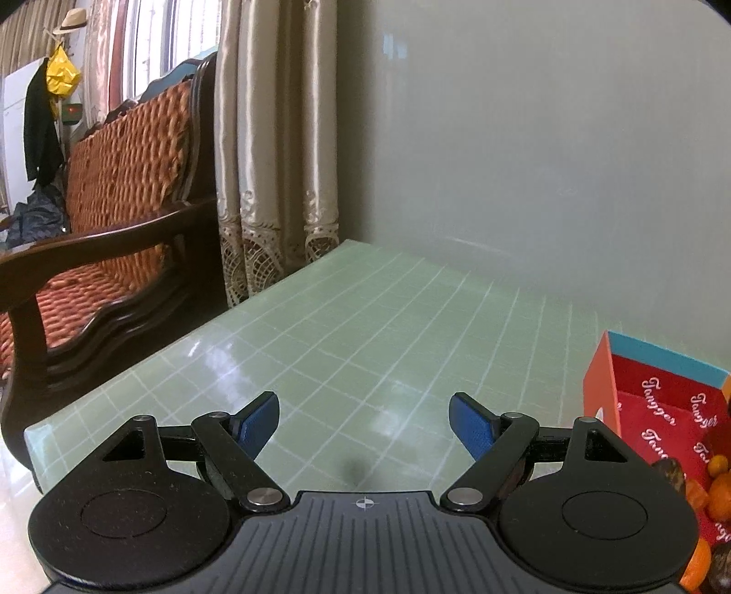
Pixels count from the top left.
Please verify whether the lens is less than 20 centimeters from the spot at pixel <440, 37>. no
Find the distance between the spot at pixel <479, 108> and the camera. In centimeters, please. approximately 41 centimeters
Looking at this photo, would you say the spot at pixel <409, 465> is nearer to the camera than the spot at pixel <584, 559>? no
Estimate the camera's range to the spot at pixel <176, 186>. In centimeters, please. approximately 58 centimeters
